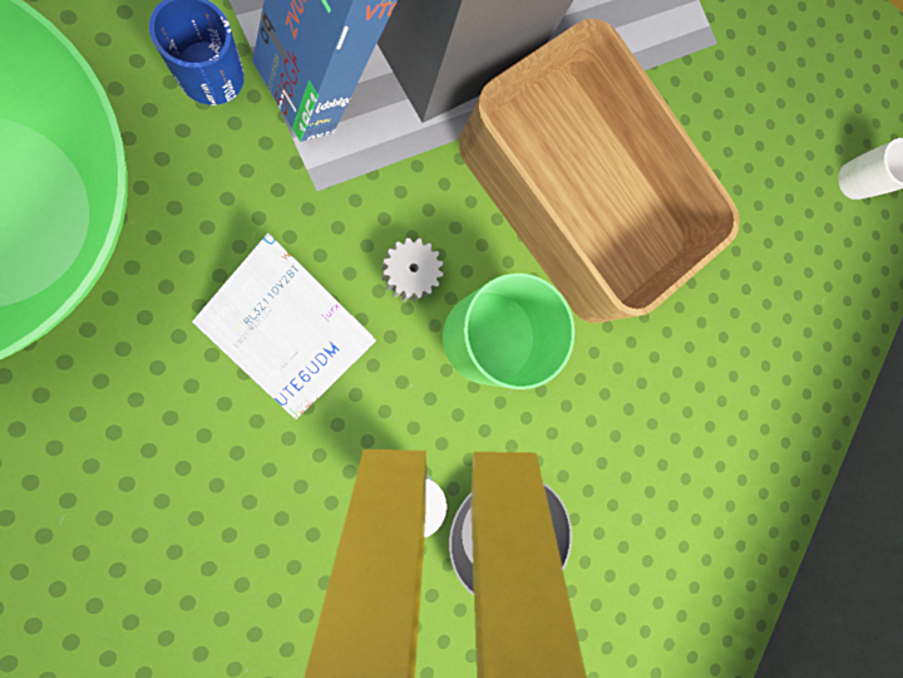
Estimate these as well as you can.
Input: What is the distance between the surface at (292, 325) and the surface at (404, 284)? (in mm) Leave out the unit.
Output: 69
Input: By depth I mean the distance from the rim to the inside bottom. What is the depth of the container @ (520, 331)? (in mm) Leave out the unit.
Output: 57
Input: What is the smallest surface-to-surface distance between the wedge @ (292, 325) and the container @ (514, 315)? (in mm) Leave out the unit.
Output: 45
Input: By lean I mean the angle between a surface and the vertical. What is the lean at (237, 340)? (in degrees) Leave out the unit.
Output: 64
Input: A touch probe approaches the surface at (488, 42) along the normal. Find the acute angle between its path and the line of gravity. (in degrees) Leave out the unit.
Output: 90
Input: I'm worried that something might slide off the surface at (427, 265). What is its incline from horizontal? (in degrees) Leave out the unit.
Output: 0
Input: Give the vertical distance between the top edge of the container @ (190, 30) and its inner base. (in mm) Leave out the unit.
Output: 36
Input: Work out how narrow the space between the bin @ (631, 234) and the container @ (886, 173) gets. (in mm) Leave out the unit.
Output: 150
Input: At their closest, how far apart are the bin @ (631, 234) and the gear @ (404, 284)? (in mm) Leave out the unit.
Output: 58
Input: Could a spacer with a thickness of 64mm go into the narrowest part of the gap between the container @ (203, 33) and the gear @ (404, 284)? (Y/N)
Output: Y
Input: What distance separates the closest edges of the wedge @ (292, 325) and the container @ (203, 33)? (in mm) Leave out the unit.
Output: 93
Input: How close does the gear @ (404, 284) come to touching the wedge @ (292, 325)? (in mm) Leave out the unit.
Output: 30
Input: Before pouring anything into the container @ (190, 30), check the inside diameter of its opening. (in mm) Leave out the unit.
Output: 35
